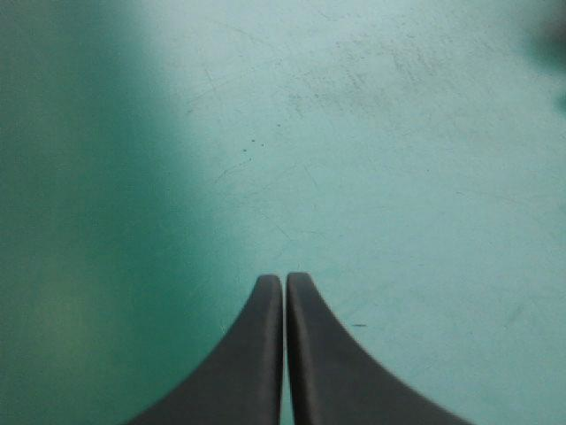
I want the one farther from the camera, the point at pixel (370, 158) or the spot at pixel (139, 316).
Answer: the point at pixel (370, 158)
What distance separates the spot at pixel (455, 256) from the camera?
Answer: approx. 316 mm
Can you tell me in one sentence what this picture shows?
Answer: A close-up of a scuffed teal-green surface with a few small dark marks, with two dark, tapered gripper fingers pointing up from the bottom edge.
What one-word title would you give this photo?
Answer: Gripper
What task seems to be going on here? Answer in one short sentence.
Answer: No clear task can be seen, as the gripper is just over a mostly bare surface.
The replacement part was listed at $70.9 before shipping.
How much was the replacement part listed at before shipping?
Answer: $70.9
